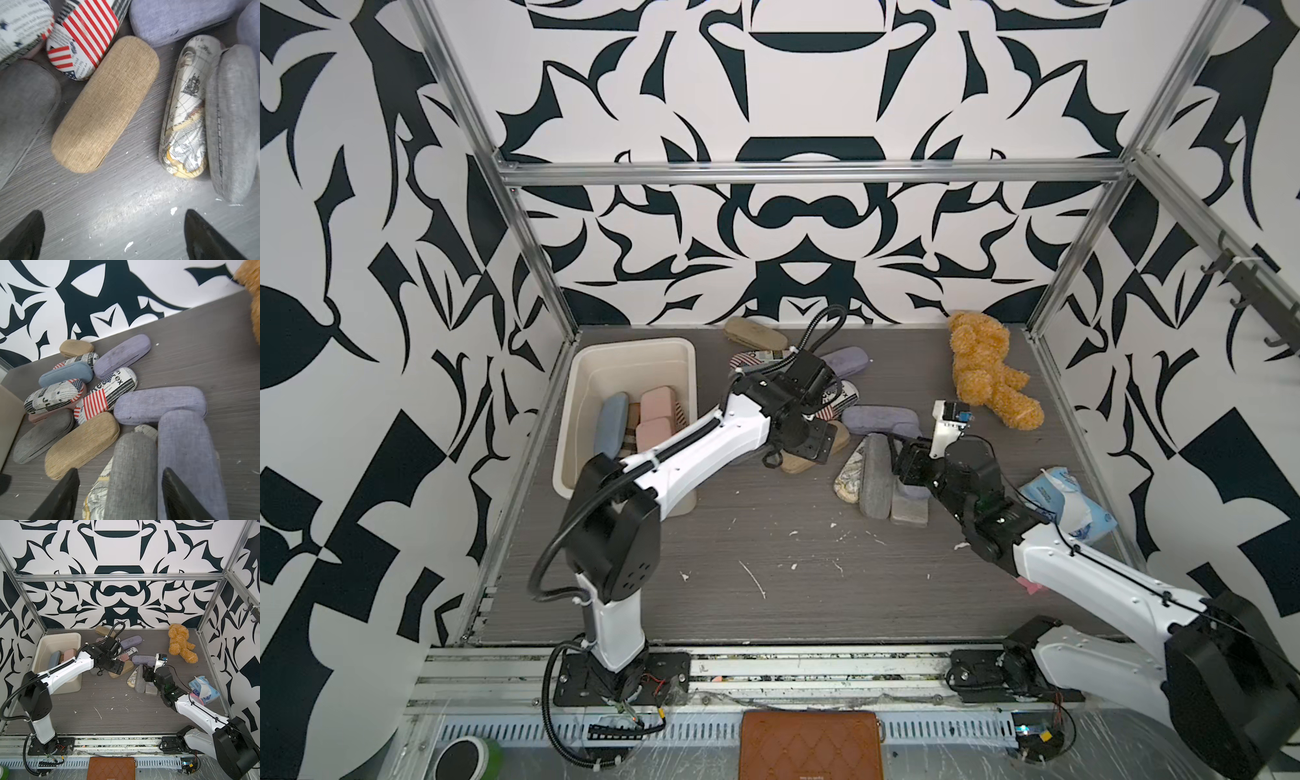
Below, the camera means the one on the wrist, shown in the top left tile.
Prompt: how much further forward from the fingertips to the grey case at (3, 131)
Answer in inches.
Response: 3.2

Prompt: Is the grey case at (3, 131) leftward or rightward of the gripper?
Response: left

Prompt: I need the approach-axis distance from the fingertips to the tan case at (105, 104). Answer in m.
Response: 0.104

